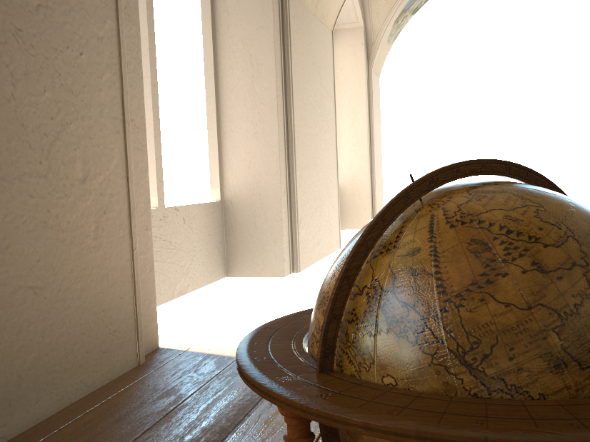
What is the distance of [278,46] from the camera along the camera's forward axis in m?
9.10

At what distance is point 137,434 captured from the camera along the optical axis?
3.57m

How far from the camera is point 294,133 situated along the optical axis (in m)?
9.47

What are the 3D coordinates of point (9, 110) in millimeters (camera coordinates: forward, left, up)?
(3633, 1655, 642)

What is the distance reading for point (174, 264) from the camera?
7786 millimetres

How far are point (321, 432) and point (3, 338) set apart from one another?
2735 millimetres

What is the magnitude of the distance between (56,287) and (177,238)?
3.88 meters

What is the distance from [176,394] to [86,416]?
1.99 feet

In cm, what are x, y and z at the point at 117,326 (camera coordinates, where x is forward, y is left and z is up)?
(468, 133, -79)

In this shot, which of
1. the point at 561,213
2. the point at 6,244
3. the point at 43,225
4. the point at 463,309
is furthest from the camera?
the point at 43,225

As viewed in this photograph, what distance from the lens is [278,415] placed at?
3.79 m

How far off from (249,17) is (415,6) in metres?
9.68

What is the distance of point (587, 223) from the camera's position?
4.57ft

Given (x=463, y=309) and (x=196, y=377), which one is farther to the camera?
(x=196, y=377)

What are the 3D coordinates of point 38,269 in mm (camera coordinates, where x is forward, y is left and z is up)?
(3838, 1576, -298)

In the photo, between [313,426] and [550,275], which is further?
[313,426]

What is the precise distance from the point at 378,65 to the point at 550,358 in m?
17.2

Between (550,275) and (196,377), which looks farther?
(196,377)

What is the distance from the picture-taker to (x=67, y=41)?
4.18 m

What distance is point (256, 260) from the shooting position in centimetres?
926

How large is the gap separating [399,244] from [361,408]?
40 cm

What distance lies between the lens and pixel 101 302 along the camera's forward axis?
4.48 metres

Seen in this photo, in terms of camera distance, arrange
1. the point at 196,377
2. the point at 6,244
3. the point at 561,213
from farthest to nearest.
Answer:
the point at 196,377 > the point at 6,244 > the point at 561,213
